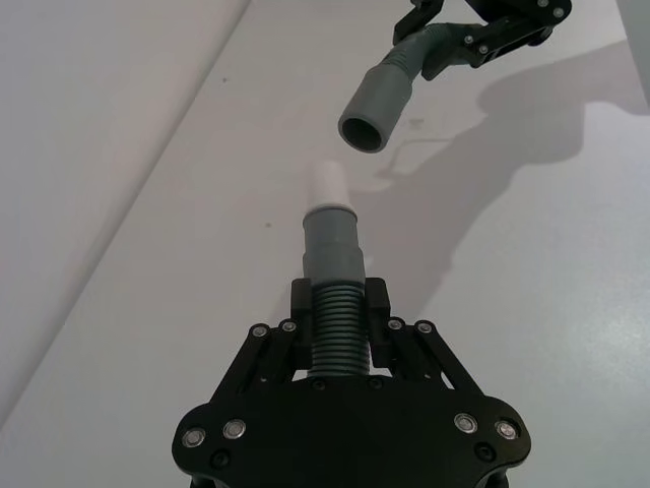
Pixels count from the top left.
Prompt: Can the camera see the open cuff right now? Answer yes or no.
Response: Yes.

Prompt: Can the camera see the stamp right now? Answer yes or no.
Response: No.

